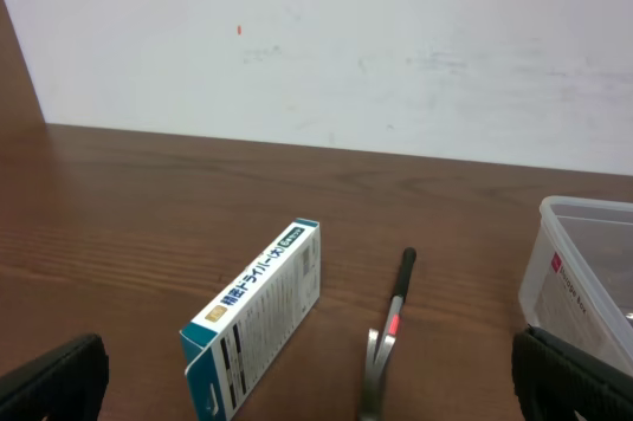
Q1. In image terms, is the box at pixel column 237, row 335 left of the end effector? (yes/no)
A1. yes

Q2. By how much should the gripper move forward to bring its tips level with the box at pixel column 237, row 335?
A2. 10.1 centimetres

Q3. how far left or right do the fingers have to go to be in line with the container at pixel column 612, row 266
A3. right 24.2 centimetres

Q4. The container at pixel column 612, row 266: still ahead of the fingertips after they advance 39 centimetres in the direction they face? (yes/no)
A4. no

